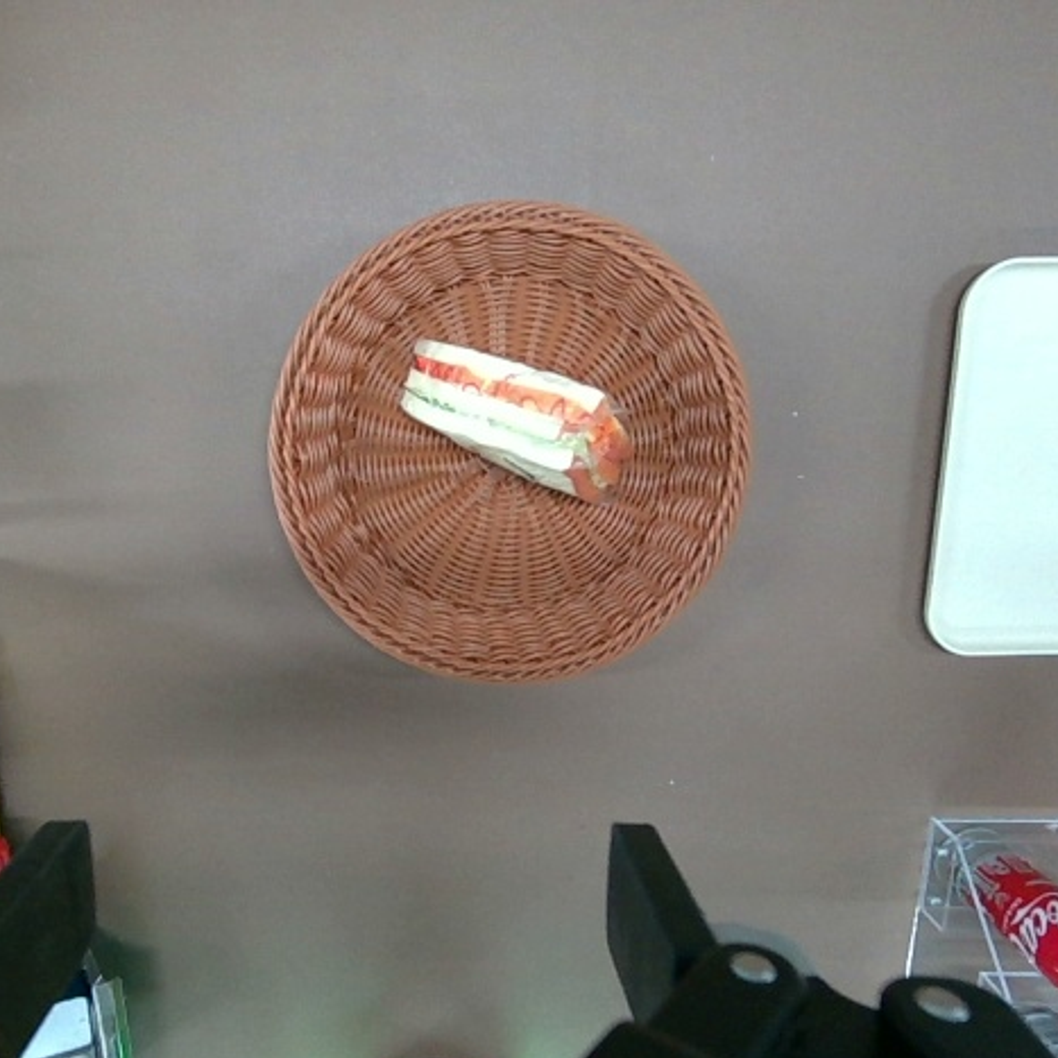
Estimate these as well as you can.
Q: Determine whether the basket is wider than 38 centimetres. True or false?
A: false
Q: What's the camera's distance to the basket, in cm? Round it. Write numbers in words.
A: fifty-nine centimetres
